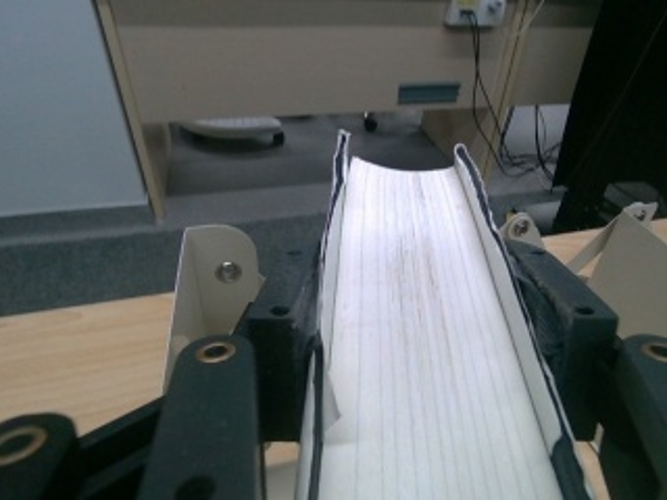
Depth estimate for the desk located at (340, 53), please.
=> About 136.1 centimeters.
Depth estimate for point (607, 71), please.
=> About 124.8 centimeters.
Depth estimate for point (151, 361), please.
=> About 32.9 centimeters.
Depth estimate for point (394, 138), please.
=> About 210.8 centimeters.
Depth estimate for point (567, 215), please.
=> About 148.7 centimeters.
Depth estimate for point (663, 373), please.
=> About 6.0 centimeters.
